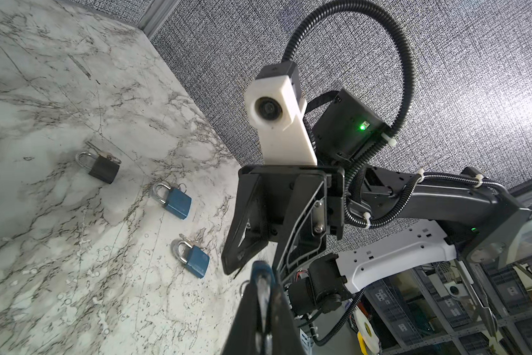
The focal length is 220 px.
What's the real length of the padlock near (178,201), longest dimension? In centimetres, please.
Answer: 7.0 centimetres, roughly.
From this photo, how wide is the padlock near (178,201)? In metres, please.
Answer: Something like 0.040 metres.
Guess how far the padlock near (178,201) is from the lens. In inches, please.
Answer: 14.6 inches, roughly.
